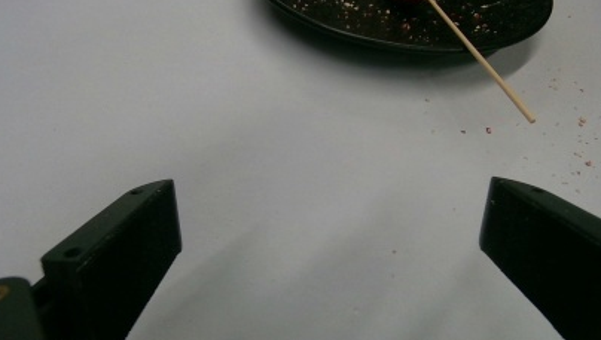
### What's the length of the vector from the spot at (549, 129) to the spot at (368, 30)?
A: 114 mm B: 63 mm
A

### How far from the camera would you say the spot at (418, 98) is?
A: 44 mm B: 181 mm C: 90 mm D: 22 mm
B

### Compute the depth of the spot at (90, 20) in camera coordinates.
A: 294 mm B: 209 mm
B

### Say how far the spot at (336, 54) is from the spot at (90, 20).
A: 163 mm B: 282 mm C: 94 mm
A

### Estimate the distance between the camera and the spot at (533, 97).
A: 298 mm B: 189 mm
B

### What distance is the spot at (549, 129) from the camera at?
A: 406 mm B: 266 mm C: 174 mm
C

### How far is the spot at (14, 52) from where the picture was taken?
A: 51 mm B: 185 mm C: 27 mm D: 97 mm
B

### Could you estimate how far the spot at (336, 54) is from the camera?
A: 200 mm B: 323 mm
A

